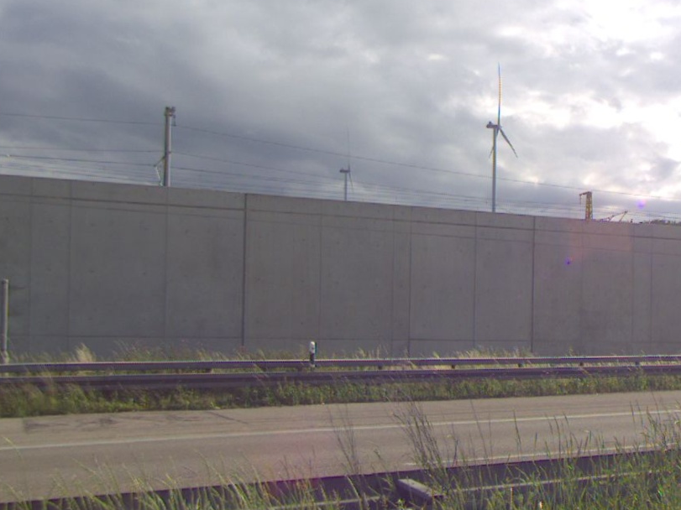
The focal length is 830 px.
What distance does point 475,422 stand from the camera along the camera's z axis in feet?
42.1

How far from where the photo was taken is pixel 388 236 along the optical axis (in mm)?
26557

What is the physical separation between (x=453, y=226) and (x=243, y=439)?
17.3m

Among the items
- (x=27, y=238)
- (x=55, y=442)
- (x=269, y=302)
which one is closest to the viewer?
(x=55, y=442)

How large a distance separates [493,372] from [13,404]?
10734 millimetres

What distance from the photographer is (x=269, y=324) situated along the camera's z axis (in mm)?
25119

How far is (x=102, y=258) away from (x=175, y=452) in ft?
46.7

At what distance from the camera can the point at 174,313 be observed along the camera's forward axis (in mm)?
24177

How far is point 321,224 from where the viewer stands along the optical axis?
25827 millimetres

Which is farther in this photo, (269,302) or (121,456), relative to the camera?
(269,302)

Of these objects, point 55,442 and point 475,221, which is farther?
point 475,221

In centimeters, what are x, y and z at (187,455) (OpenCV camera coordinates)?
(-176, 227, 1008)

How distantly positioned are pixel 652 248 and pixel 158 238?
18.0 meters

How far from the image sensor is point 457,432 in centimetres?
1145

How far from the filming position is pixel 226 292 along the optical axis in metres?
24.7

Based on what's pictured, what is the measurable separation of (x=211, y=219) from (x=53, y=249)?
4092 mm

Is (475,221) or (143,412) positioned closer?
(143,412)

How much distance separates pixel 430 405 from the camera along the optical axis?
1603 cm

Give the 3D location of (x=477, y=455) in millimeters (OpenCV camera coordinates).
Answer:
(1598, 2258, 9464)

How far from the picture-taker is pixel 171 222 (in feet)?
79.8

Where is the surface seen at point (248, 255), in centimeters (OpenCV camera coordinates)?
(-255, 3, 2497)

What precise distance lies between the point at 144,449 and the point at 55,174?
14290mm

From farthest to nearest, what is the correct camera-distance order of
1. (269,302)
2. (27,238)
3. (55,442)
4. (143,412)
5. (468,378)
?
(269,302) > (27,238) > (468,378) > (143,412) > (55,442)
